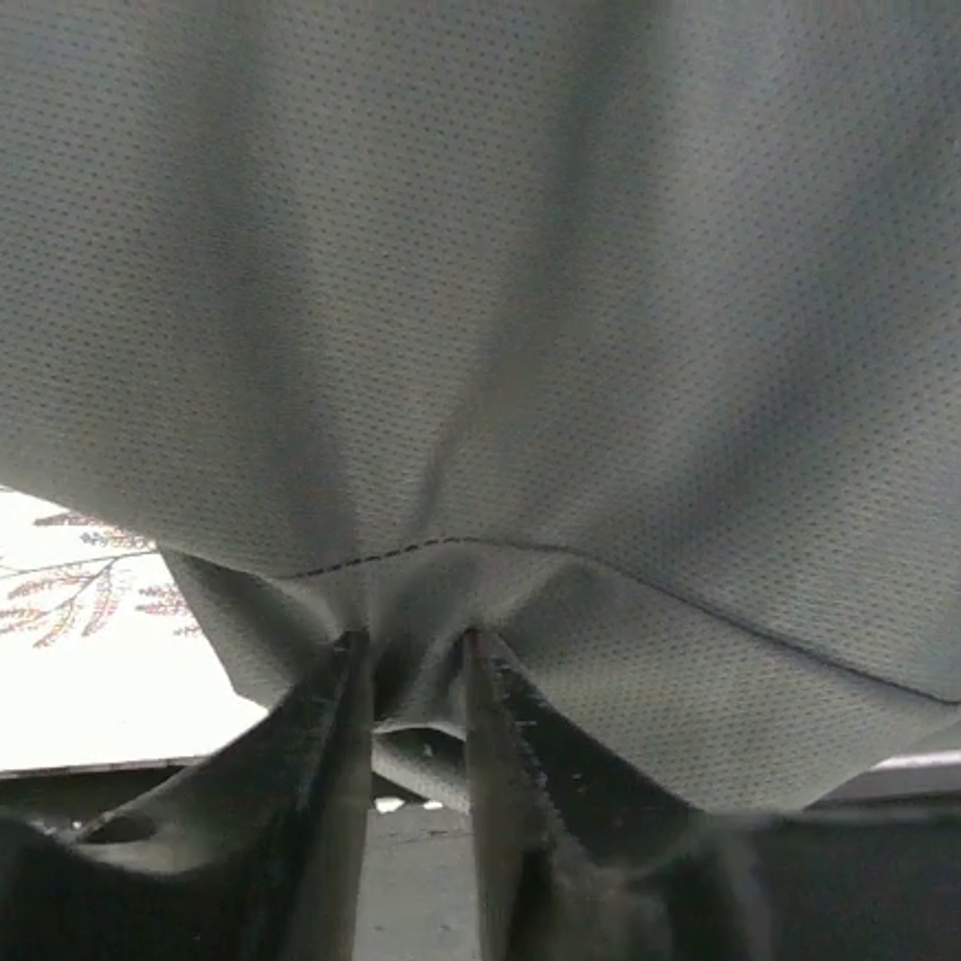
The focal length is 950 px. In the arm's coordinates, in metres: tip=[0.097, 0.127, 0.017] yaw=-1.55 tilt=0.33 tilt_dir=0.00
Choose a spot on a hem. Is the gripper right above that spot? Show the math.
Hem: pixel (416, 616)
Spot straight below the gripper: (417, 655)
Offset right in the picture ≈ 0.000 m
Offset up in the picture ≈ 0.009 m
Picture right, in the arm's axes = (cos(yaw), sin(yaw)) = (cos(-1.55), sin(-1.55)) = (0.021, -1.000)
Picture up, in the arm's axes = (-sin(yaw), cos(yaw)) = (1.000, 0.021)
Move = offset right × picture right + offset up × picture up = 0.000 × (0.021, -1.000) + 0.009 × (1.000, 0.021) = (0.009, 0.000) m
Goal = tip + move = (0.097, 0.127) + (0.009, 0.000) = (0.106, 0.127) m
Length of the move = √(0.009² + 0.000²) = 0.009 m
Lined up (within 0.02 m)? 0.009 < 0.02, so yes
